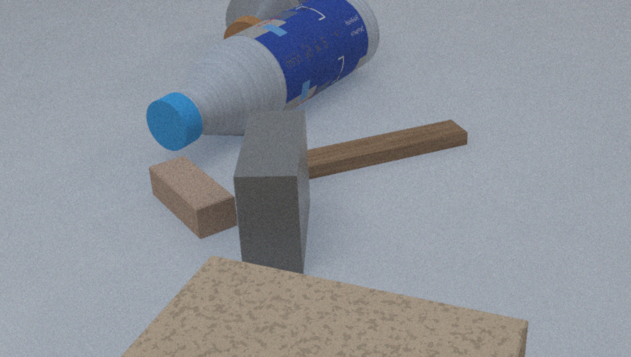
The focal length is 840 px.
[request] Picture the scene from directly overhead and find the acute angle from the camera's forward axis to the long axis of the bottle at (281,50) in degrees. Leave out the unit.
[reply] 36
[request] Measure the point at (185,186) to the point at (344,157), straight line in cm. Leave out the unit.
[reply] 9.3
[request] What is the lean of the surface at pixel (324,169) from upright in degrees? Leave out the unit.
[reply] 0
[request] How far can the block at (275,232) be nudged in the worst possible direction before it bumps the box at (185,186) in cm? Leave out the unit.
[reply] 0.8
